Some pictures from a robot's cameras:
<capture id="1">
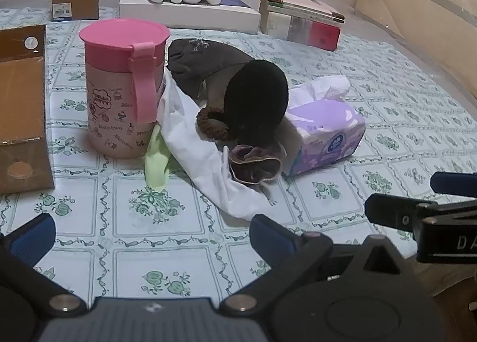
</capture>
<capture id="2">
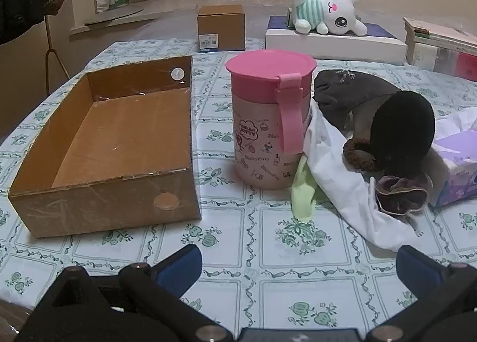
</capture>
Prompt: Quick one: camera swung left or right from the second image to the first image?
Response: right

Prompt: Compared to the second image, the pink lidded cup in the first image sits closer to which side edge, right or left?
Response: left

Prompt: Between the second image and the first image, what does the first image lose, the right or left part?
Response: left

